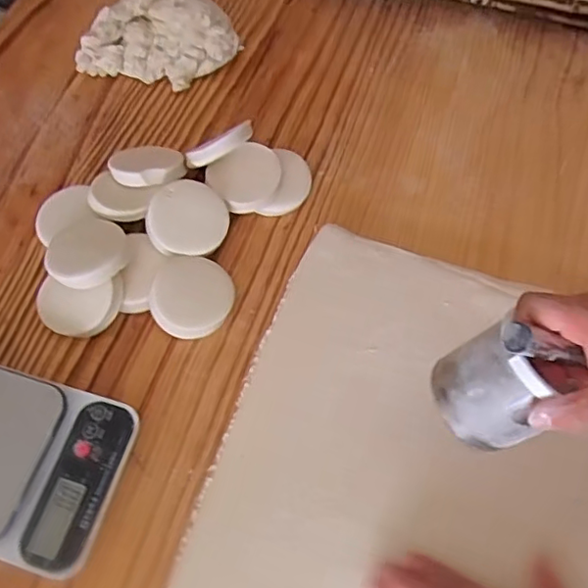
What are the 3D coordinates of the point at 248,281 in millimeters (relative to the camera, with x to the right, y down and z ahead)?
(-43, -12, 571)

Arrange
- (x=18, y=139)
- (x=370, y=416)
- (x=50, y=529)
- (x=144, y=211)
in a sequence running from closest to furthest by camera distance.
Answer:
1. (x=50, y=529)
2. (x=370, y=416)
3. (x=144, y=211)
4. (x=18, y=139)

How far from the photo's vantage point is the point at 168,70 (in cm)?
65.3

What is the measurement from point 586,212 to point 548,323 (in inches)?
11.45

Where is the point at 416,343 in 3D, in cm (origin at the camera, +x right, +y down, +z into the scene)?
(10.7, 4.3, 53.6)

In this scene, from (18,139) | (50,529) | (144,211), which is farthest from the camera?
(18,139)

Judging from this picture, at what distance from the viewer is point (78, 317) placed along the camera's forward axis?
20.41 inches

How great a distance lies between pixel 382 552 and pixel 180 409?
0.639 ft

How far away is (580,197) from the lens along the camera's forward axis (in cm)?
62.3

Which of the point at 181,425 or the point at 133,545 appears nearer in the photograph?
the point at 133,545

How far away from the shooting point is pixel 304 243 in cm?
59.5

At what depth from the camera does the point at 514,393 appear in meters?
0.391

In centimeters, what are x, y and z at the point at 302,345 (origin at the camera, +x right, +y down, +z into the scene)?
(0.7, 4.5, 53.1)

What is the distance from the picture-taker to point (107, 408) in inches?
19.13

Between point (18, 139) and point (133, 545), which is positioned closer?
point (133, 545)

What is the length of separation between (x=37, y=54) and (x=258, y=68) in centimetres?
24.4

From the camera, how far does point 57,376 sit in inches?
20.14

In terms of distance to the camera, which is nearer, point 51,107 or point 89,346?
point 89,346

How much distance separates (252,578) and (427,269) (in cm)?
30.4

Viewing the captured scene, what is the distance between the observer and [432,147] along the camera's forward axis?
0.641 m

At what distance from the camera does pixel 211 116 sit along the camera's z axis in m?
0.655

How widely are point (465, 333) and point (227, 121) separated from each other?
0.335 metres

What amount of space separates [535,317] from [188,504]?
11.46 inches
